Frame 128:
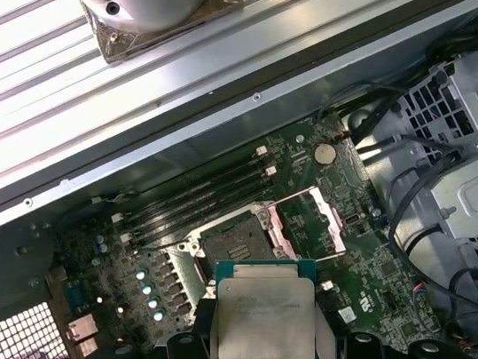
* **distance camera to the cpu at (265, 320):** 15 centimetres
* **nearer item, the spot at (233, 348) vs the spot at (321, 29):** the spot at (233, 348)
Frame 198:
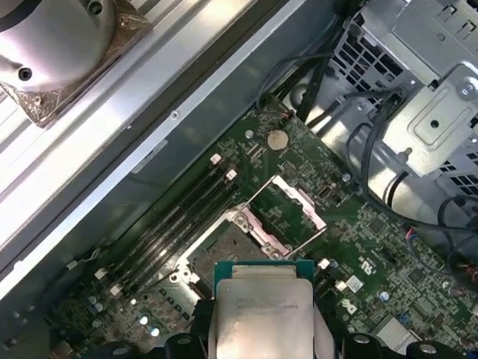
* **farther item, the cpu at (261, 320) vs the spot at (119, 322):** the spot at (119, 322)
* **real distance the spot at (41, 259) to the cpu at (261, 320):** 12 centimetres
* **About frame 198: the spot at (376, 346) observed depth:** 11 centimetres
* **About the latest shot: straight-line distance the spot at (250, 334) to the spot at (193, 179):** 20 centimetres
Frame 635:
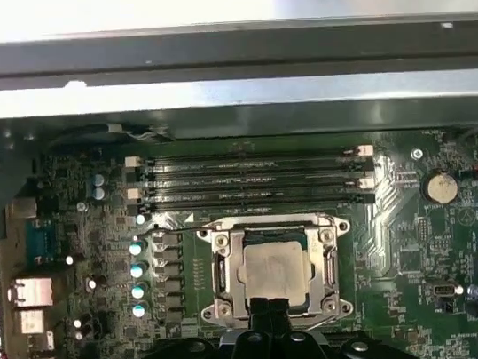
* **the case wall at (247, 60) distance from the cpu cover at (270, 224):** 16 centimetres
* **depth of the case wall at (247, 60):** 9 centimetres
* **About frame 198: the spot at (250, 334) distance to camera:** 15 centimetres
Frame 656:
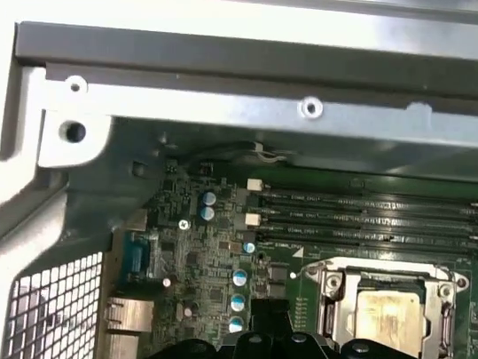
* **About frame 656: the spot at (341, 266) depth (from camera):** 22 centimetres
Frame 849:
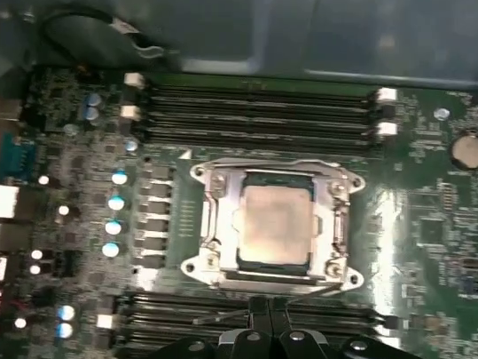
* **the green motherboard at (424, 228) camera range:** 20 centimetres
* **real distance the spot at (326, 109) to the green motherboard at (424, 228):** 9 centimetres
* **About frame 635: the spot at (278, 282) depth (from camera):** 23 centimetres
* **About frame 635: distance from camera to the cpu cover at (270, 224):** 23 centimetres
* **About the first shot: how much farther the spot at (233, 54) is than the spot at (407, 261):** 5 centimetres
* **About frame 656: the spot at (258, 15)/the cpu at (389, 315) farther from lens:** the spot at (258, 15)
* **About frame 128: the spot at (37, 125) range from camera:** 37 centimetres
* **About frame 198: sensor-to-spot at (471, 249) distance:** 32 centimetres
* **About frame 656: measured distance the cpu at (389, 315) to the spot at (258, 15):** 22 centimetres
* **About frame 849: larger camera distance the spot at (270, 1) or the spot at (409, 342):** the spot at (409, 342)
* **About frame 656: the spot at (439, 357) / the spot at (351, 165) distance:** 13 centimetres
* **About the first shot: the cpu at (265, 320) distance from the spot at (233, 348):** 2 centimetres
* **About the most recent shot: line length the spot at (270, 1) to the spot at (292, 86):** 7 centimetres
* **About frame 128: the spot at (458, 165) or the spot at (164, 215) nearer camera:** the spot at (458, 165)
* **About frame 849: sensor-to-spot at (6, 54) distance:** 17 centimetres
